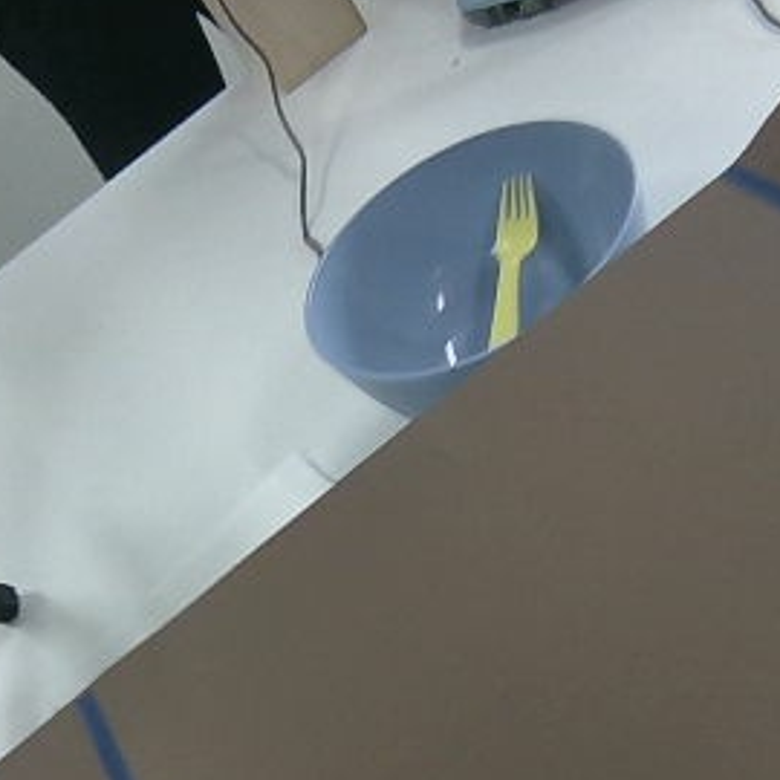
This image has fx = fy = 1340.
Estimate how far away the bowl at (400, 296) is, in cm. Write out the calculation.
True size ≈ 19.1 cm
Opposite edges: (330, 362), (606, 134)
Size in pixels = √((606 − 330)² + (362 − 134)²) = 358 px
Distance = focal length × true size / size in pixels = 1340 × 19.1 / 358 = 71.5 cm
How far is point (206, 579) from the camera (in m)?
0.81
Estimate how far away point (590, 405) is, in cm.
58.5
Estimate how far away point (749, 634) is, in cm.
48.0
